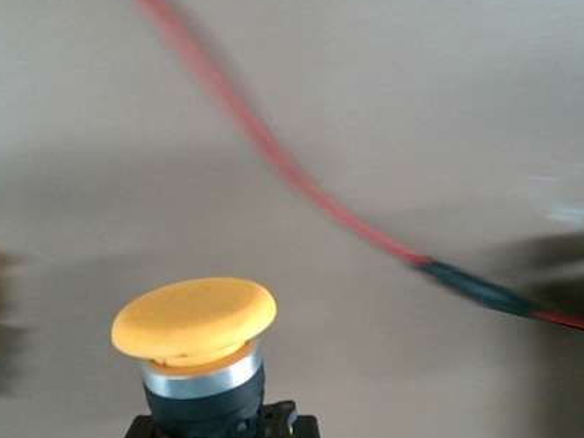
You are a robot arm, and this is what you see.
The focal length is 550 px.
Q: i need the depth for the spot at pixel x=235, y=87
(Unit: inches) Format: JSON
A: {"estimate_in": 9.2}
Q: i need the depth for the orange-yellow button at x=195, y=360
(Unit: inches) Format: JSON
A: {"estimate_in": 4.9}
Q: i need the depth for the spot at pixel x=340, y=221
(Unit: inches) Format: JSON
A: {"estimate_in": 9.8}
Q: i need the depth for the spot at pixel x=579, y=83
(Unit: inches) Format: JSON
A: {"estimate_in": 9.3}
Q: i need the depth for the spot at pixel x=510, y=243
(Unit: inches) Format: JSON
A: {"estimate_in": 9.9}
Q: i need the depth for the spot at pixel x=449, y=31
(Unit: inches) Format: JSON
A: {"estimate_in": 9.1}
